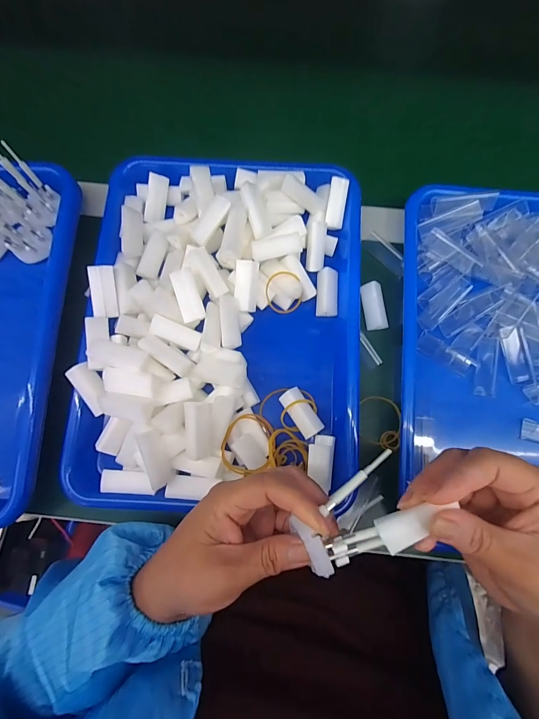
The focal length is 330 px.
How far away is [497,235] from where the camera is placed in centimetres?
31.4

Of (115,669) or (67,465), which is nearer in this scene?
(115,669)

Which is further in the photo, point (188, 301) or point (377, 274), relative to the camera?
point (377, 274)

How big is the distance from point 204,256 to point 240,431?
15.7 centimetres

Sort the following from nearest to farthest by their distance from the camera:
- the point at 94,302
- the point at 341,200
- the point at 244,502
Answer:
the point at 244,502 < the point at 94,302 < the point at 341,200

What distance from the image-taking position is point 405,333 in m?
0.302

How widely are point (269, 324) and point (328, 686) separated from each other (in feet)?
0.953

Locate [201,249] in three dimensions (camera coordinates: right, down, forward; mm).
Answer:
(-60, -98, 298)

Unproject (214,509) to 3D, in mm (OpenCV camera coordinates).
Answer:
(-33, 91, 204)

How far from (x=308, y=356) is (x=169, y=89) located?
0.495 m

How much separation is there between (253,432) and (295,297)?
0.431ft

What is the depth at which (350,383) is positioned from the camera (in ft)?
0.958

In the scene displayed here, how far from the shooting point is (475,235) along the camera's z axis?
1.031 feet

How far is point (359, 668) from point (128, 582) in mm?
182

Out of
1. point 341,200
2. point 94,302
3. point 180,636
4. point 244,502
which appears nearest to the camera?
point 244,502

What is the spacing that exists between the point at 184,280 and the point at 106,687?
27.9cm

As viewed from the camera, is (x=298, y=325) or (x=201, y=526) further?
(x=298, y=325)

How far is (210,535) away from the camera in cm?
19.9

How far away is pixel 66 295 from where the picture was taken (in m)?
0.314

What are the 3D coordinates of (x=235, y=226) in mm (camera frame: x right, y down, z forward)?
(-30, -121, 305)

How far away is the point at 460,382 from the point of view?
31.0 centimetres

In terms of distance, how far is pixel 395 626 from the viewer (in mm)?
258

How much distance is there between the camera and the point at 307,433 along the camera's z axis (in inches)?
11.85
